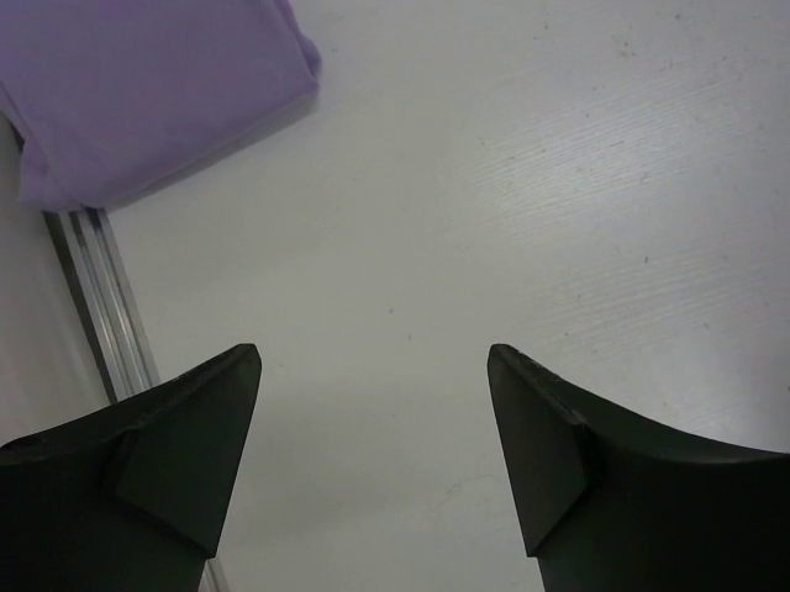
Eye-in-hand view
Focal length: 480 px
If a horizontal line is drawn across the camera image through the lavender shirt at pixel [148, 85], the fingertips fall below it.
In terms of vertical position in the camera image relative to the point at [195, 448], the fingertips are further up.
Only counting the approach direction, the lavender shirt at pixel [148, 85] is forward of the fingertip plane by 0.254 meters.
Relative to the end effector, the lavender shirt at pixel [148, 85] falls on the left.
